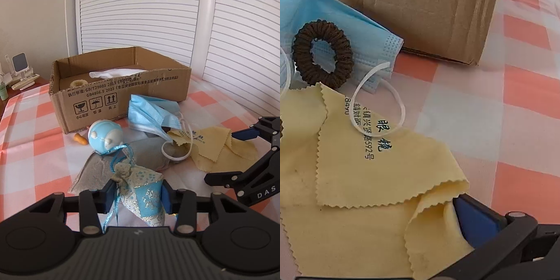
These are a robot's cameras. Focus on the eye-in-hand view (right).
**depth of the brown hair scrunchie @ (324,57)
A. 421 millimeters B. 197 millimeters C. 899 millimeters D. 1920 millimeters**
B.

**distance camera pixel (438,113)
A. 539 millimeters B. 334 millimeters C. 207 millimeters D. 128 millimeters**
C.

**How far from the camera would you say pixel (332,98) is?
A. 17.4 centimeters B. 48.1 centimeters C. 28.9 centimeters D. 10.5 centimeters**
A.

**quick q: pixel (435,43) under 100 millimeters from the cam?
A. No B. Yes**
A.

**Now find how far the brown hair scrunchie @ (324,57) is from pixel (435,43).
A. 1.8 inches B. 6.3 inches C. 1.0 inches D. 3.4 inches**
D.

